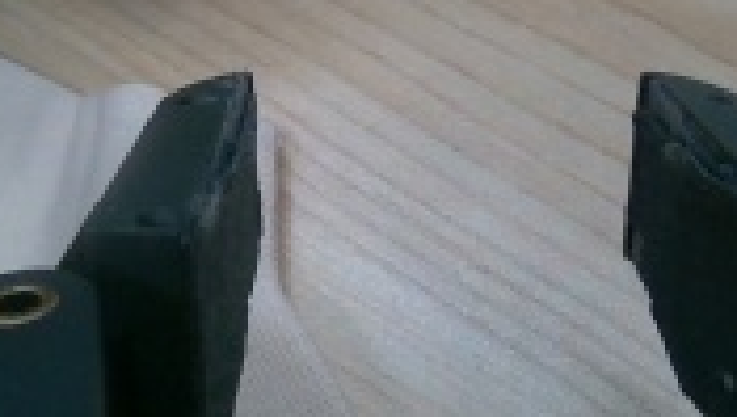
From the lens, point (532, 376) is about 14 cm away.
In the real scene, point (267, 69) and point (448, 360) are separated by 7 cm, point to point.
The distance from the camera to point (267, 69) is 18 cm.
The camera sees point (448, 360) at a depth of 15 cm.
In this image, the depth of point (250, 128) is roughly 9 cm.
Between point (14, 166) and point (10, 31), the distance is 4 cm.
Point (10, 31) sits 20 cm from the camera.
